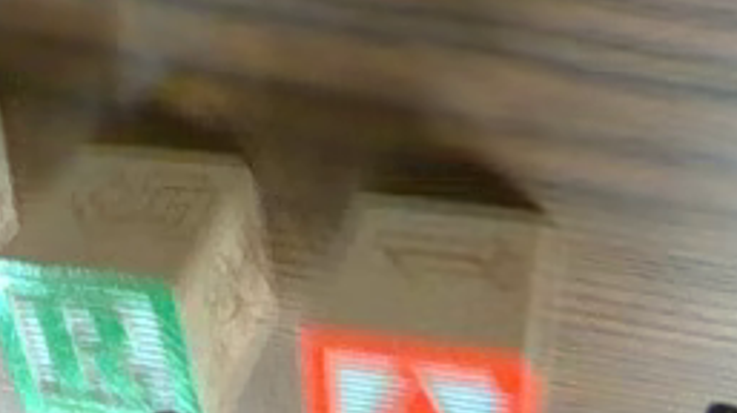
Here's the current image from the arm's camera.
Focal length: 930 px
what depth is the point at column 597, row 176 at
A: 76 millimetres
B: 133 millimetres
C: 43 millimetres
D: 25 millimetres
B
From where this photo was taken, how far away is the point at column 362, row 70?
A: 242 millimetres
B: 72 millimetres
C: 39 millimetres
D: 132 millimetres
D
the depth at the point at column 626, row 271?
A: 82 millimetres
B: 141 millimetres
B
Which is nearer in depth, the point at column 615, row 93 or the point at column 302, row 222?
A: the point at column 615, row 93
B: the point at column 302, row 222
A
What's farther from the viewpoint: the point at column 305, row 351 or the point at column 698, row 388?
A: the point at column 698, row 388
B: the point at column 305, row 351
A
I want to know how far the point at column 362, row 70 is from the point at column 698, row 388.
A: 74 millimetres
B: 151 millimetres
A
